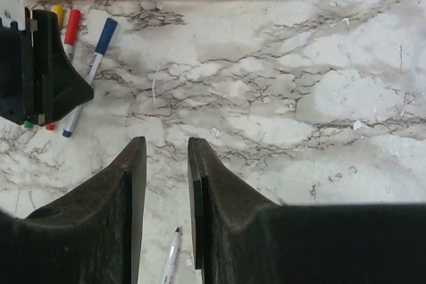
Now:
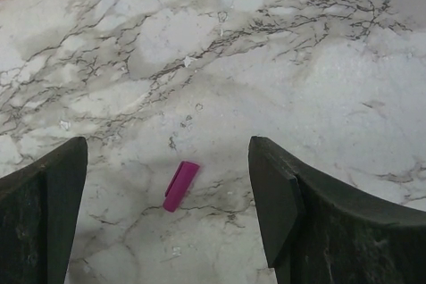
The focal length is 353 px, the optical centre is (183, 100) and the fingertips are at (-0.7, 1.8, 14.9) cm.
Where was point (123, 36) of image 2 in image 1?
[302, 77]
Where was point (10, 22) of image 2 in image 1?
[197, 23]
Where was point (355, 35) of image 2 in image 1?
out of view
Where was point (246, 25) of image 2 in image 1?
out of view
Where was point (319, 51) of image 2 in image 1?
out of view
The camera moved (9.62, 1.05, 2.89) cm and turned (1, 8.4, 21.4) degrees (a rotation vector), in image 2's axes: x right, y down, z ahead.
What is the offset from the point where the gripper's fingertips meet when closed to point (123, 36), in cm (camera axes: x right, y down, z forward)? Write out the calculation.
Match in image 1: (302, 77)
Lens distortion: small
Without the rotation = (302, 77) rotated by (-1, -8.4, -21.4) degrees = (233, 53)
Parallax in x = 233 - 123 = 110 px
Pixels from centre = 233 - 183 = 50 px
Depth = (focal length × move right - pixels from centre × move ahead) / parallax = (353 × 9.62 - 50 × 2.89) / 110 = (3395.86 - 144.5) / 110 = 3251.36 / 110 = 29.6 cm
Right of the camera = (x - centre x) × depth / focal length = (123 - 183) × 29.6 / 353 = -5.0 cm
Down from the camera = (y - centre y) × depth / focal length = (36 - 100) × 29.6 / 353 = -5.4 cm
Offset = (right, down, depth) - fingertips = (-5.0, -5.4, 29.6) - (-0.7, 1.8, 14.9) = (-4.3, -7.2, 14.7) cm
Would closing now pinch that exact spot? no
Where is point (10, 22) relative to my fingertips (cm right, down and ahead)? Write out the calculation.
Match in image 1: (197, 23)
Lens distortion: small
Without the rotation = (197, 23) rotated by (-1, -8.4, -21.4) degrees = (118, 38)
Parallax in x = 118 - 10 = 108 px
Pixels from centre = 118 - 183 = -65 px
Depth = (focal length × move right - pixels from centre × move ahead) / parallax = (353 × 9.62 - (-65) × 2.89) / 108 = (3395.86 - (-187.85)) / 108 = 3583.71 / 108 = 33.2 cm
Right of the camera ≈ -16.5 cm
Down from the camera ≈ -7.4 cm
Offset = (right, down, depth) - fingertips = (-16.5, -7.4, 33.2) - (-0.7, 1.8, 14.9) = (-15.8, -9.2, 18.3) cm
Would closing now pinch that exact spot? no
